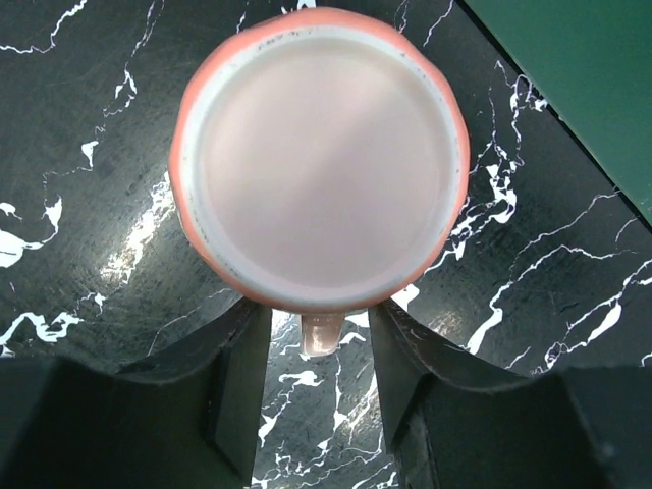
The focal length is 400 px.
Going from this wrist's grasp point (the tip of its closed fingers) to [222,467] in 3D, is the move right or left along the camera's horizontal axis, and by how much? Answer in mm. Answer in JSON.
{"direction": "left", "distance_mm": 19}

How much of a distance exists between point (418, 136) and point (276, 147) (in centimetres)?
3.6

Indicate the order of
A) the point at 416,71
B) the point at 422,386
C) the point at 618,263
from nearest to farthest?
the point at 422,386 → the point at 416,71 → the point at 618,263

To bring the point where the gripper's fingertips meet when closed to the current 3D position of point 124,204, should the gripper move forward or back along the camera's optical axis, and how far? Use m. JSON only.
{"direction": "forward", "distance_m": 0.033}

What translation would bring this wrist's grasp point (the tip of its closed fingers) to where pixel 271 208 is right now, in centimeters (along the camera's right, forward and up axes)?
(-1.3, -4.6, 3.0)

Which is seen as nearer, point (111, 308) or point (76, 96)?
point (76, 96)

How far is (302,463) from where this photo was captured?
235 mm

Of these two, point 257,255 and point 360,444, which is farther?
point 360,444

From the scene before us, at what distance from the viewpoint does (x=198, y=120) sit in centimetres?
9.5

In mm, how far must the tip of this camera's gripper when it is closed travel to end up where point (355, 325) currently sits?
69

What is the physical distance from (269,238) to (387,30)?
0.059 m

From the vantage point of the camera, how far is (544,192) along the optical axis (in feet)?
0.663

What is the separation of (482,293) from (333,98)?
0.156 metres

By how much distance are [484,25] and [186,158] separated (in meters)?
0.152

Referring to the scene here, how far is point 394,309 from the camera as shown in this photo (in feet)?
0.387

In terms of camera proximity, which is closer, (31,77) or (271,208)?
(271,208)

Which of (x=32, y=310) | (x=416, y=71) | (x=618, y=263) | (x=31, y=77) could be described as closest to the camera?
(x=416, y=71)

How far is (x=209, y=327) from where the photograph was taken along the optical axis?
101mm

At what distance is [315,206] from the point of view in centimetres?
10.4

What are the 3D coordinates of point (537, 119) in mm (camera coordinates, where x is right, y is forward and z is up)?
(102, 191, 62)

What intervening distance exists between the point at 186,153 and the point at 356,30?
5.0 cm

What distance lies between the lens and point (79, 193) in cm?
17.9

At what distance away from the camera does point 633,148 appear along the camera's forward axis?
0.198 m

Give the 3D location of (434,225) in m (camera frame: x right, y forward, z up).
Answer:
(0.029, 0.106, 0.006)

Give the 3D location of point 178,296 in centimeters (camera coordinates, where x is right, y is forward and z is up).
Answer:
(-7.4, 19.8, -2.4)

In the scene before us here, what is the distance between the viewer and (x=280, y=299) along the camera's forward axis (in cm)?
10.8

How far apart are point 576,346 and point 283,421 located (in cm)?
17.6
